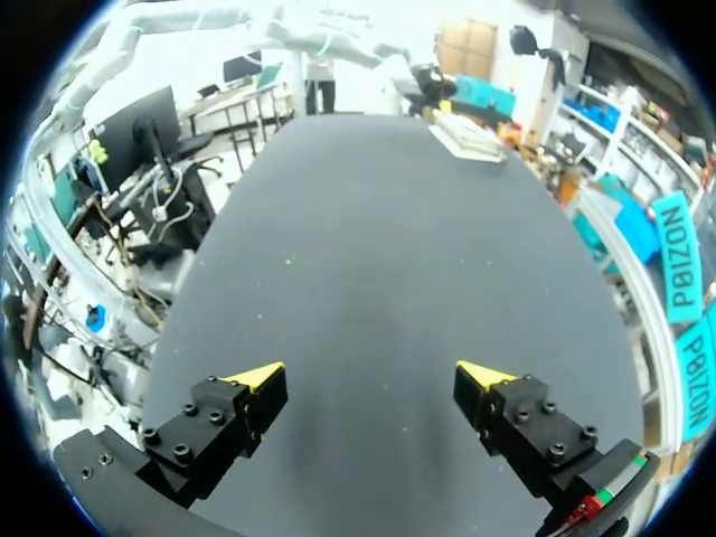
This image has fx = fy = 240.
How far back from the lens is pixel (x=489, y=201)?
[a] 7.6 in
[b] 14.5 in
b
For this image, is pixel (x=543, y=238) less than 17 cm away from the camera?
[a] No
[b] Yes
a
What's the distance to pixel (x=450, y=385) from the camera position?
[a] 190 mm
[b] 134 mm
a
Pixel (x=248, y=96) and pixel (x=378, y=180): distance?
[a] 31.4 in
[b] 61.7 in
b
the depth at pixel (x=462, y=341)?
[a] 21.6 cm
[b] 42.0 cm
a
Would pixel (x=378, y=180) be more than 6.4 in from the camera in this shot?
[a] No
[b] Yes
b
